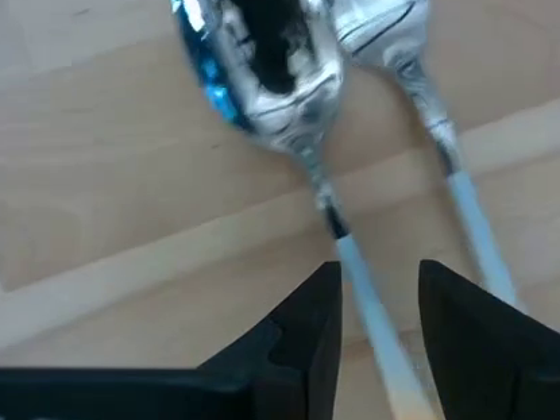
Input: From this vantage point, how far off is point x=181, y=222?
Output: Approximately 4.4 inches.
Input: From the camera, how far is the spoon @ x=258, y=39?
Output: Approximately 3.9 inches.
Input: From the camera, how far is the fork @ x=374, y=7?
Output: Approximately 3.9 inches.
